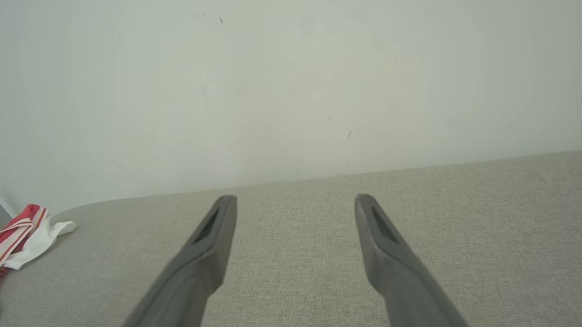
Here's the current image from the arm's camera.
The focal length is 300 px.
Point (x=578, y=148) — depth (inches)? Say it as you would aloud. eighteen inches
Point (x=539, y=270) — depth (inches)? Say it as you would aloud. eight inches
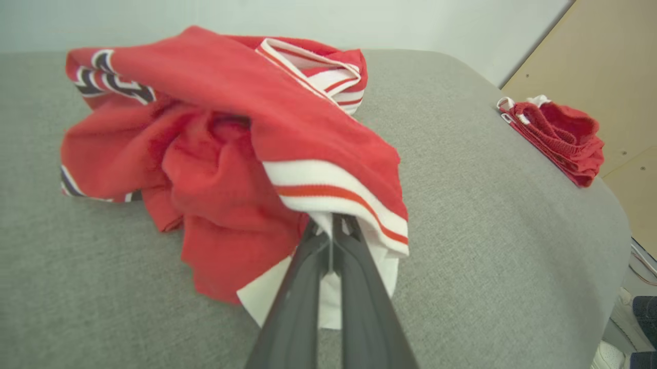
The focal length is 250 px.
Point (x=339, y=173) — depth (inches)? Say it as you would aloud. three inches
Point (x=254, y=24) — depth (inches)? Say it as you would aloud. seventeen inches
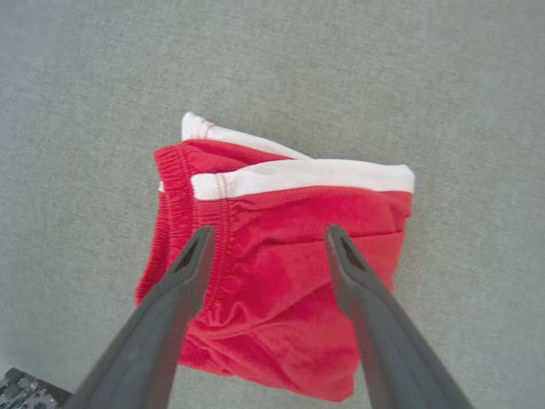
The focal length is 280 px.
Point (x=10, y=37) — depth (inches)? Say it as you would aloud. eight inches
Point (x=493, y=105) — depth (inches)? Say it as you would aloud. seven inches
